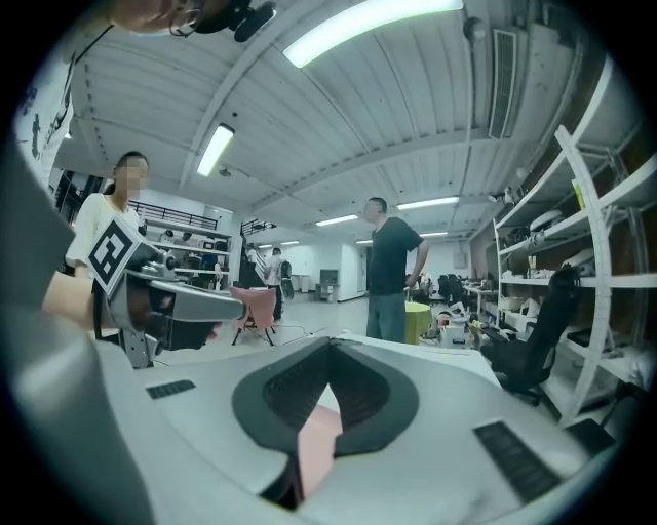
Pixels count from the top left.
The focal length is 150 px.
<question>Please tell me the depth of the point at (262, 145) as seen from the camera. I need it in metres. Reply in plain English.</question>
<answer>The distance from the camera to the point at (262, 145) is 1.9 meters.</answer>
<question>how far apart the point at (329, 174) and the point at (360, 150)
I need it in metres. Reply in plain English.</question>
<answer>Measured point to point, the point at (329, 174) and the point at (360, 150) are 0.7 meters apart.</answer>
<question>From this vantage point, how far off is the point at (329, 174) in metres? Reply in plain English.</question>
<answer>The camera sees the point at (329, 174) at a depth of 2.4 meters.</answer>
